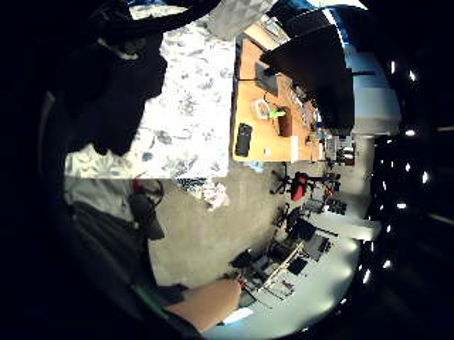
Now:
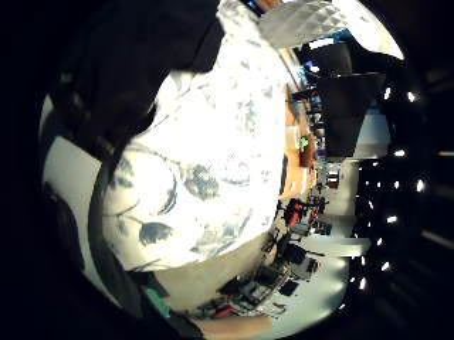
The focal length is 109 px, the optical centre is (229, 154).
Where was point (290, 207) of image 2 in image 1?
[294, 180]
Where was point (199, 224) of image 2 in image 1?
[166, 155]
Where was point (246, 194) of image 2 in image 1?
[190, 145]
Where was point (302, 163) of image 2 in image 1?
[282, 133]
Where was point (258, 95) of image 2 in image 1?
[196, 92]
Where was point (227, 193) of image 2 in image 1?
[178, 143]
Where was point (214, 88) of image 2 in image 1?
[167, 100]
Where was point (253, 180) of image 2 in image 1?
[194, 139]
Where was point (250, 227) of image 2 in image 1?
[199, 165]
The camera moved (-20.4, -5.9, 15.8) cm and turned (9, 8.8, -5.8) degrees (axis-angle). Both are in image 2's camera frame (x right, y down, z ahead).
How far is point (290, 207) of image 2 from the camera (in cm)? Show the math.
Match in image 1: (294, 180)
Lens distortion: too large to triangulate
Estimated depth ≈ 148.4 cm
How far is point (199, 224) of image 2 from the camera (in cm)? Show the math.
Match in image 1: (166, 155)
Lens distortion: too large to triangulate
Estimated depth ≈ 11.7 cm
